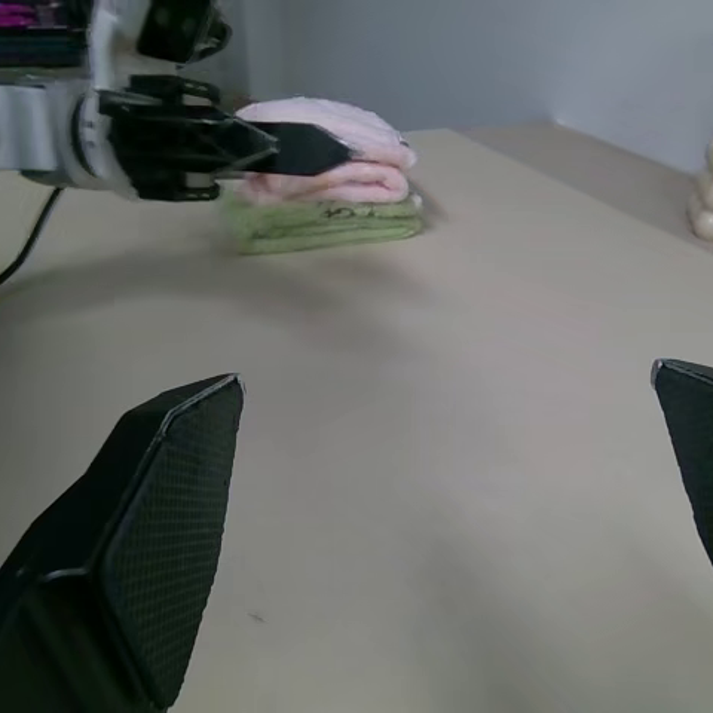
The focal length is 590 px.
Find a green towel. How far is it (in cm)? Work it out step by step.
Position in the image: (291, 226)
Edge pixels: (229, 225), (422, 227)
Span in the image = √((422 - 229)² + (227 - 225)²) = 193 px
Actual span ≈ 16.6 cm
Depth = focal length · actual span / span in the image = 590 · 16.6 / 193 = 50.7 cm
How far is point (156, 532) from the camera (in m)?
0.066
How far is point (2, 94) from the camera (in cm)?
32.6
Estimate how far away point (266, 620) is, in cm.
22.3
